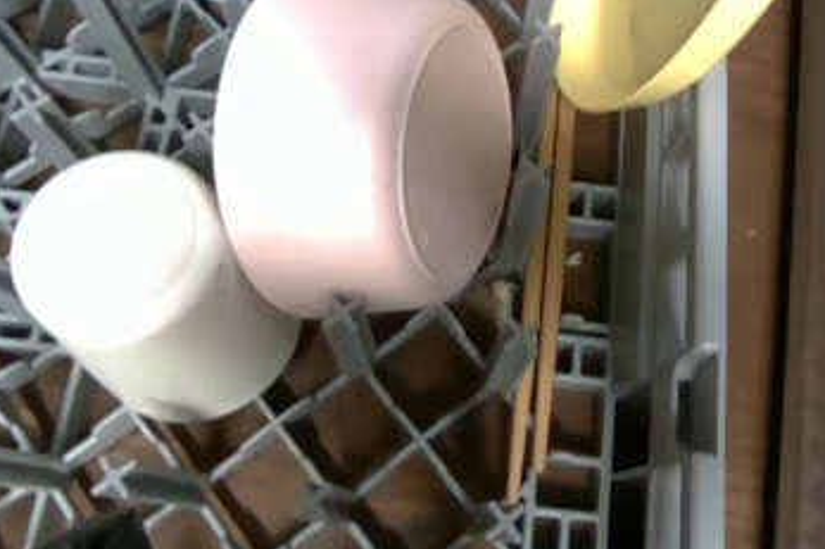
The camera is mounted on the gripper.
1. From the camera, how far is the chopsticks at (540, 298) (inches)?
around 12.2 in
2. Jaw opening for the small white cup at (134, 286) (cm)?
around 5.0 cm
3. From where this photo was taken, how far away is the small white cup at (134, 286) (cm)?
around 20.6 cm
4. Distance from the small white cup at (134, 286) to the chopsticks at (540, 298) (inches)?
around 6.1 in
